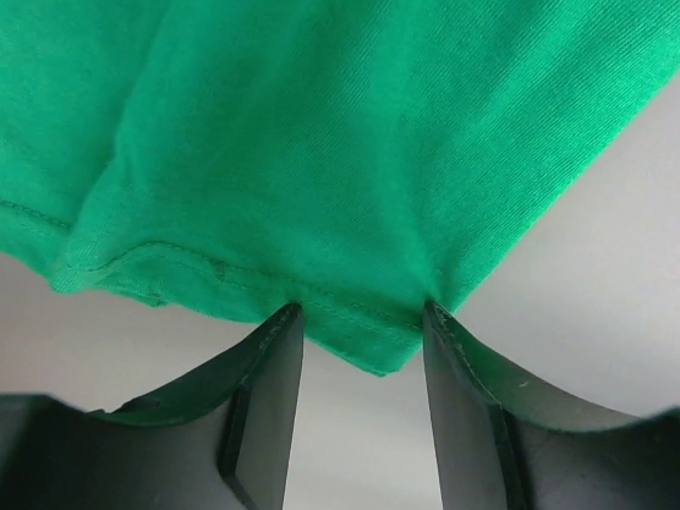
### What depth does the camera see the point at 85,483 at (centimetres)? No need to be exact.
4

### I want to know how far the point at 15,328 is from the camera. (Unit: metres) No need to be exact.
0.20

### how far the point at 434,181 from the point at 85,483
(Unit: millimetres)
92

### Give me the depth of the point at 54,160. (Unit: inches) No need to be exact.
5

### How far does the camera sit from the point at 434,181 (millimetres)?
113

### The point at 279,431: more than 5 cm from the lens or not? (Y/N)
Y

